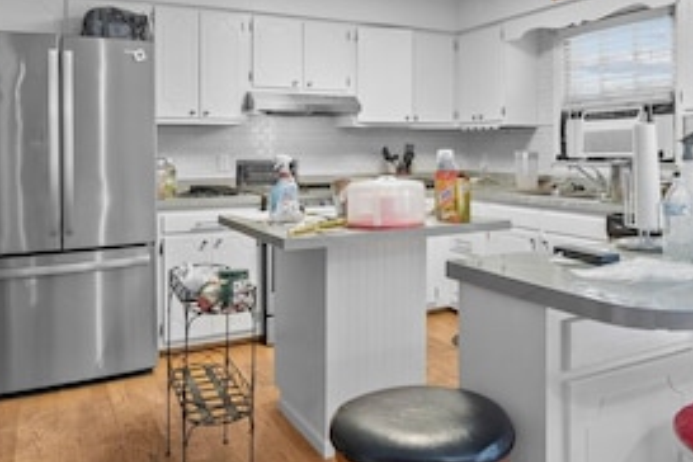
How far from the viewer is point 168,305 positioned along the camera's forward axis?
13.8ft

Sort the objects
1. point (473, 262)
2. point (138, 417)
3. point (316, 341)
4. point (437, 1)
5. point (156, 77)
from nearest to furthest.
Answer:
point (473, 262) < point (316, 341) < point (138, 417) < point (156, 77) < point (437, 1)

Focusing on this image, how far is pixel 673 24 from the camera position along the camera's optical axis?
3.51 meters

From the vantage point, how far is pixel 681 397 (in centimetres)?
158

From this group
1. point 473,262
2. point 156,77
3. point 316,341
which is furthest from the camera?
point 156,77

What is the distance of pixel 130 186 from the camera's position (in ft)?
12.3

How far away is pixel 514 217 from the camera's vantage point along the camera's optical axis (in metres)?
4.33

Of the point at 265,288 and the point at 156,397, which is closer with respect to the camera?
the point at 156,397

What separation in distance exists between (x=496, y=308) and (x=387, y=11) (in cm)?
389

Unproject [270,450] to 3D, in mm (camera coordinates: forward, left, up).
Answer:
(2867, 280, -844)

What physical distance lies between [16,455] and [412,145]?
3544 millimetres

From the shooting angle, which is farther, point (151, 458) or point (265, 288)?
point (265, 288)

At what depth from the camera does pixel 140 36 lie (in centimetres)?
403

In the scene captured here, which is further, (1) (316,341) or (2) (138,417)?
(2) (138,417)

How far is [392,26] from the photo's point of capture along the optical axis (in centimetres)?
497

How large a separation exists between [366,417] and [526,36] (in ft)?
12.9

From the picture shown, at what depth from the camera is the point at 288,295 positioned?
2964mm

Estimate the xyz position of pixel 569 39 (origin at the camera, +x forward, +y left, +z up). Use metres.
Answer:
(4.55, -1.61, 1.38)

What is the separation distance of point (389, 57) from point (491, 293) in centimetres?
377

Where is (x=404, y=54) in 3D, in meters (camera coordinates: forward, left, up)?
(5.04, -0.47, 1.38)

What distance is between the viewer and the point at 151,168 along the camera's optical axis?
3.80 m

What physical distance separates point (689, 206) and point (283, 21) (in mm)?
3599

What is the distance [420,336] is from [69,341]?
6.29ft
